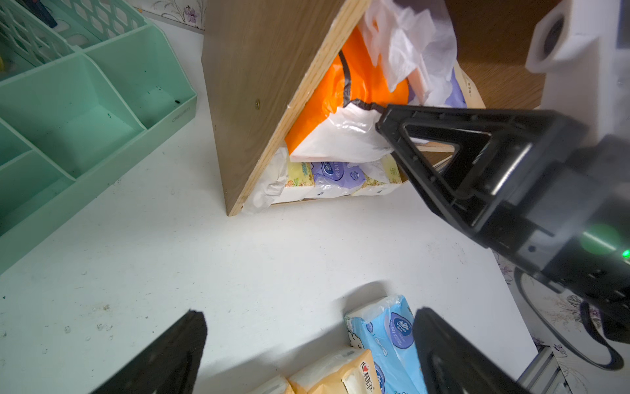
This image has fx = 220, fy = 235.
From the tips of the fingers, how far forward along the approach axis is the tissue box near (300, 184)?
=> 0.199 metres
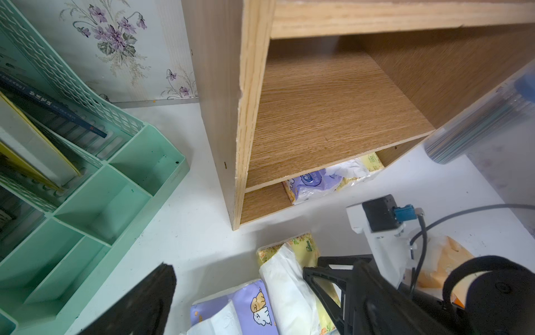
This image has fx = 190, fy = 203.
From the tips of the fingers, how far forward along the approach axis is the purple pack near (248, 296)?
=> 0.086 metres
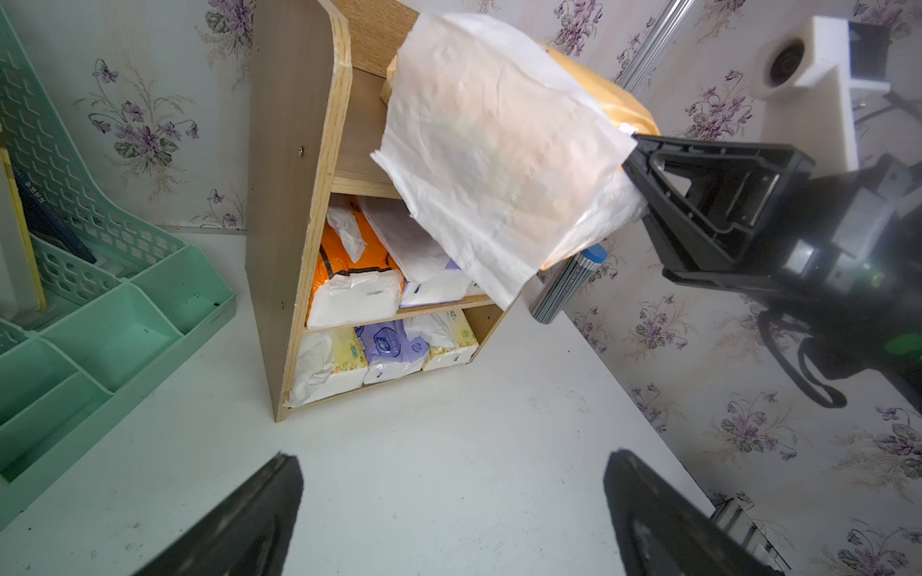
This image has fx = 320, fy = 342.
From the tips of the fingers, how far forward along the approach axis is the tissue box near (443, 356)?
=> 0.340 metres
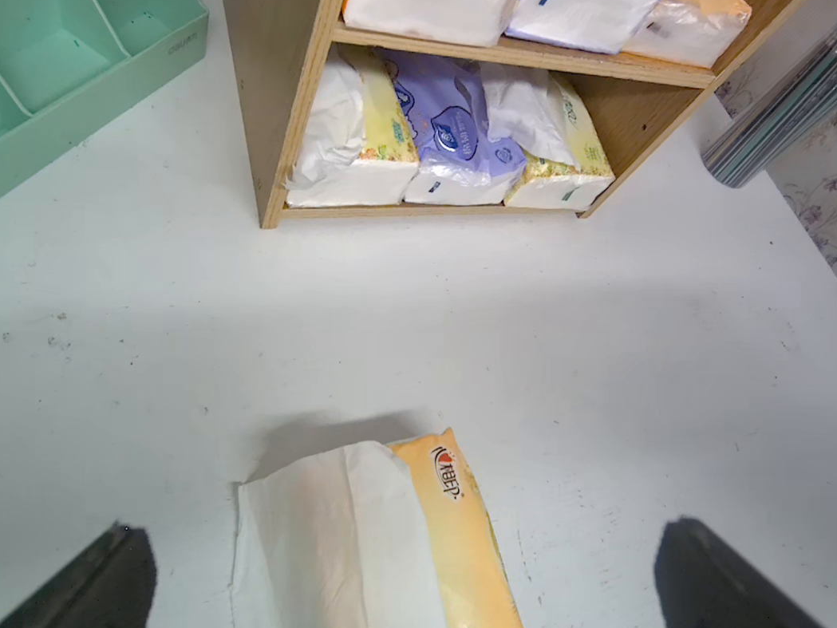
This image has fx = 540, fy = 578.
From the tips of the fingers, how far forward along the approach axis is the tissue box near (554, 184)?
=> 0.363 metres
